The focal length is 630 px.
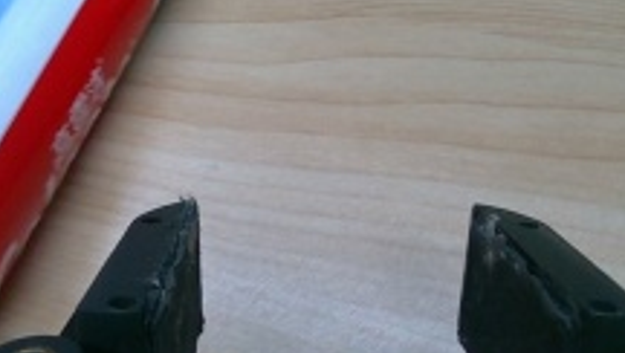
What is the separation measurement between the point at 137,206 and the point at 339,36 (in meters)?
0.07

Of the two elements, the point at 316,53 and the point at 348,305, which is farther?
the point at 316,53

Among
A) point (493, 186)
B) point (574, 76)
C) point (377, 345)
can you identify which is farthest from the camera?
point (574, 76)

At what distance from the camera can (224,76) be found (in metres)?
0.17

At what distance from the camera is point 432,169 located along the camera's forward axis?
0.15 meters

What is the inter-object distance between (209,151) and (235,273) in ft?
0.11

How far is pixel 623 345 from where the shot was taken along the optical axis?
72 millimetres

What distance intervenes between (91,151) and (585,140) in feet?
0.39

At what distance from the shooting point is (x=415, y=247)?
135 mm

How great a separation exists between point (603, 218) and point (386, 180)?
0.156 ft

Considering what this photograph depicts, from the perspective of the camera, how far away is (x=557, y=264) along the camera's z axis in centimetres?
8.2

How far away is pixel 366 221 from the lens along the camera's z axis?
13.9cm

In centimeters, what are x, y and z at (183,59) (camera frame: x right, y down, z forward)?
(-3.5, -3.1, 16.9)

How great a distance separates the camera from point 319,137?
0.503ft

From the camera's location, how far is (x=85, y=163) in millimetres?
149

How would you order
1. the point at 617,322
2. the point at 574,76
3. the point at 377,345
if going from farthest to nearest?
the point at 574,76
the point at 377,345
the point at 617,322

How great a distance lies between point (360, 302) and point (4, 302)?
0.07 m

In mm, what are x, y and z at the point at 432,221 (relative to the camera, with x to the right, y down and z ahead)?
(26, 10, 139)

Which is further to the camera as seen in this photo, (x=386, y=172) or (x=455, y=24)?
(x=455, y=24)

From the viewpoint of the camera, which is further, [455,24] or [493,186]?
[455,24]

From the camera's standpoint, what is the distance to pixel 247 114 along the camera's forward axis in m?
0.16

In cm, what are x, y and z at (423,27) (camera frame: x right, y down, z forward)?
(3.0, -4.0, 17.6)

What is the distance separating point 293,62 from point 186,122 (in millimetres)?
33
